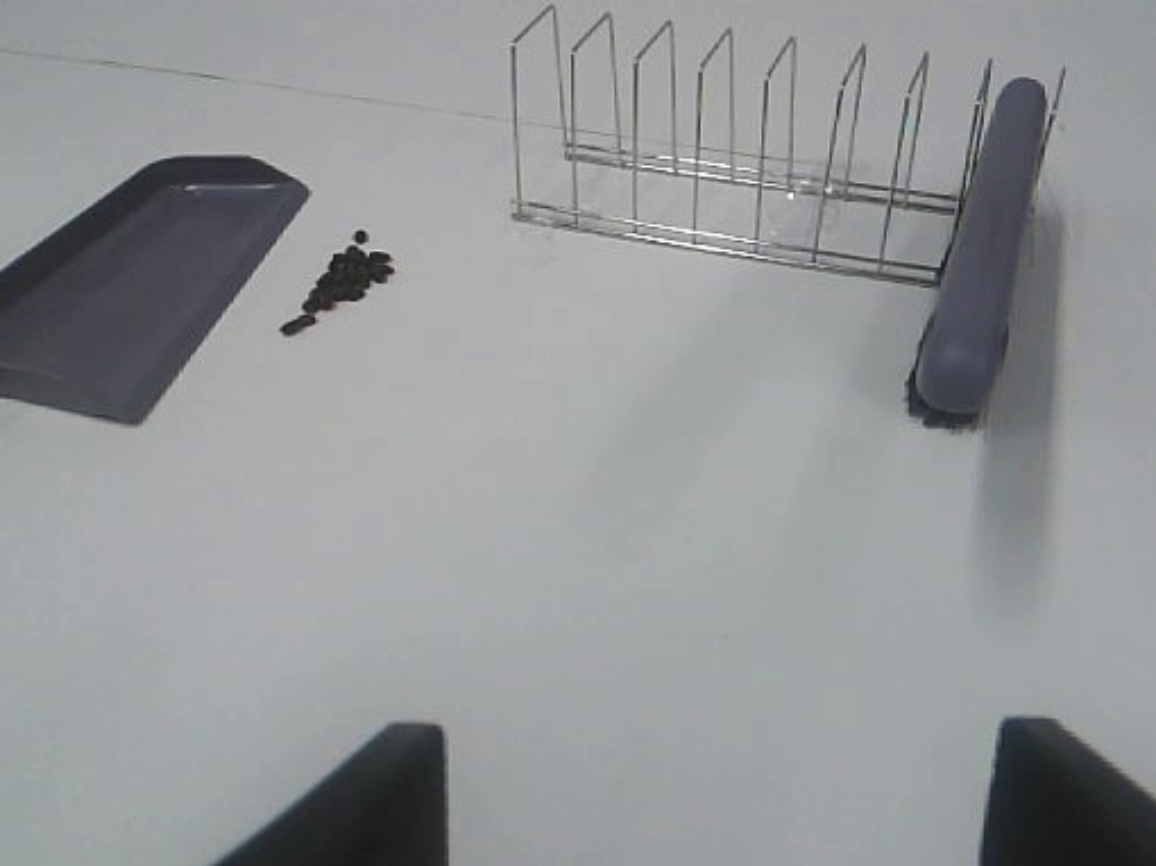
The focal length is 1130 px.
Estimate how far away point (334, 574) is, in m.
0.47
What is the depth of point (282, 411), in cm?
54.3
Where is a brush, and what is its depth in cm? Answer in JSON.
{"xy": [980, 239], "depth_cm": 49.8}
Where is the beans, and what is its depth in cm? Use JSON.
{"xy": [343, 282], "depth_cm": 61.8}
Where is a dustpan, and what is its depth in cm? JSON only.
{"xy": [137, 277], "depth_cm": 61.3}
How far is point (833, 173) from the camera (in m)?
0.72
